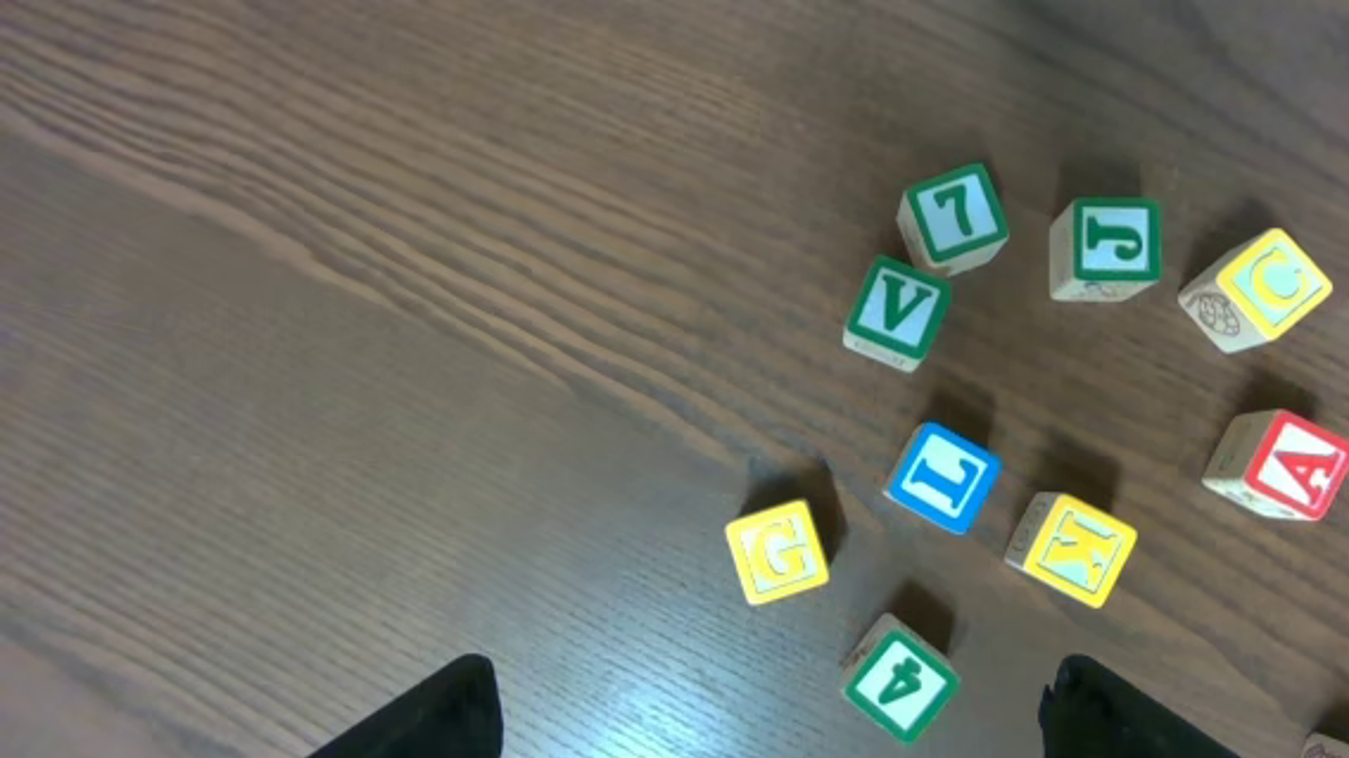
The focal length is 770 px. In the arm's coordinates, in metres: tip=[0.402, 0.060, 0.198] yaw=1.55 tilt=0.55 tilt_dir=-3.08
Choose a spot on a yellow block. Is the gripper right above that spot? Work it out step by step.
Yellow block: at (773, 535)
Spot straight below the gripper: (784, 571)
Error right in the image ≈ -0.004 m
Error up in the image ≈ 0.012 m
Image right, in the arm's axes = (cos(yaw), sin(yaw)) = (cos(1.55), sin(1.55)) = (0.021, 1.000)
Image up, in the arm's axes = (-sin(yaw), cos(yaw)) = (-1.000, 0.021)
Move = error right · image right + error up · image up = -0.004 · (0.021, 1.000) + 0.012 · (-1.000, 0.021) = (-0.012, -0.004) m
New position = tip + move = (0.402, 0.060) + (-0.012, -0.004) = (0.390, 0.056) m
Distance to move = √((-0.012)² + (-0.004)²) = 0.013 m
Lined up (within 0.02 m)? 0.013 < 0.02, so yes
